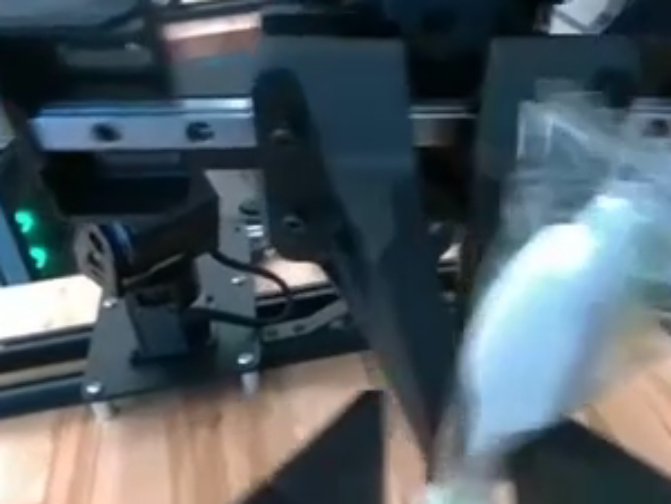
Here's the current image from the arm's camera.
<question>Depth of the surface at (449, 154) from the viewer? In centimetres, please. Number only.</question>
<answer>16.4</answer>
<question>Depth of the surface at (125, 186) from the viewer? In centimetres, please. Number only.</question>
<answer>18.5</answer>
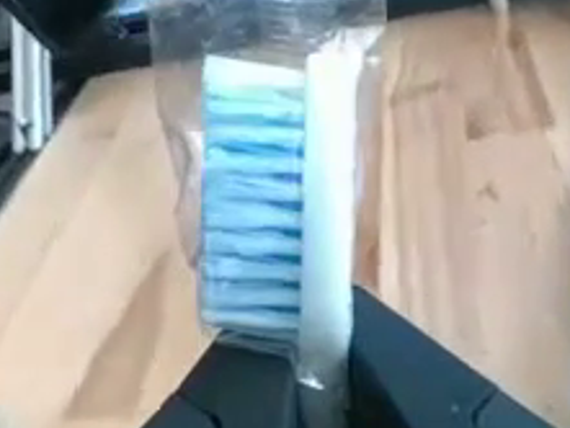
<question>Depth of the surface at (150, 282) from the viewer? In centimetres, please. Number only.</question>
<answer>39.3</answer>
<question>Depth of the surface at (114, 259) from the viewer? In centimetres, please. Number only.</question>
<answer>41.6</answer>
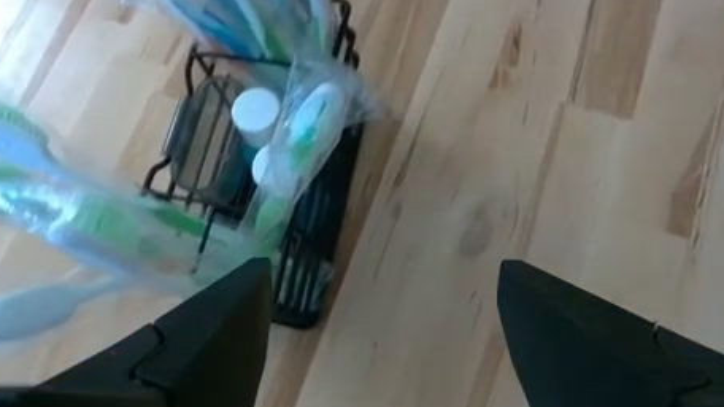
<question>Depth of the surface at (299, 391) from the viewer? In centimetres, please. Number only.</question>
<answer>29.2</answer>
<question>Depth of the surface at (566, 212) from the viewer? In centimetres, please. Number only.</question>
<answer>30.9</answer>
